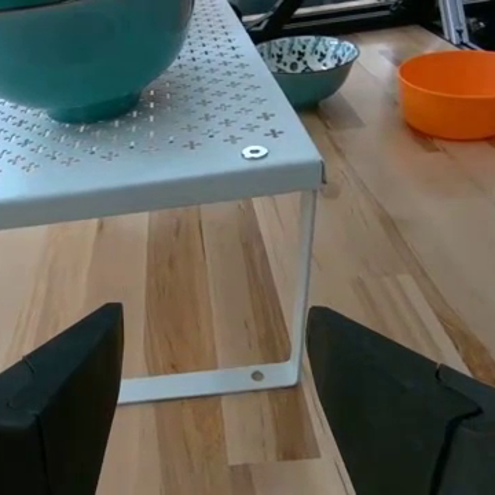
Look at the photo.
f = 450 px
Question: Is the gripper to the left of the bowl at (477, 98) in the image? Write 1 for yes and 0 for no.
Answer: 1

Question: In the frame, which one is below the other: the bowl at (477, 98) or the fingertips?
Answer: the fingertips

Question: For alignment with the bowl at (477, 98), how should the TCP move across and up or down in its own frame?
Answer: right: 9.2 in; up: 2.0 in

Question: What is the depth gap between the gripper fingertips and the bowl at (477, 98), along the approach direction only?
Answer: 11.6 in

